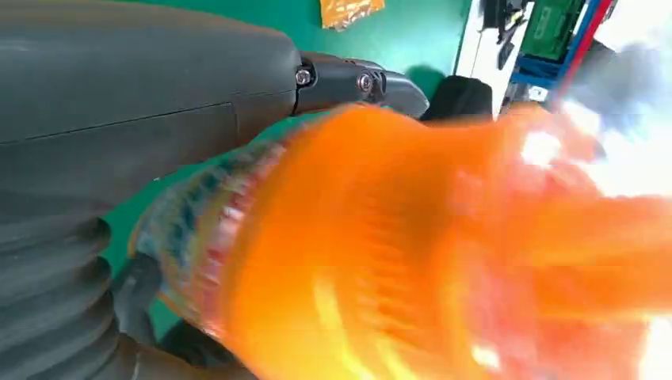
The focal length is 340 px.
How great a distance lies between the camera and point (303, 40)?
15.42 inches

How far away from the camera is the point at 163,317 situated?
0.36 m

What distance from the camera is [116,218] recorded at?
288 millimetres
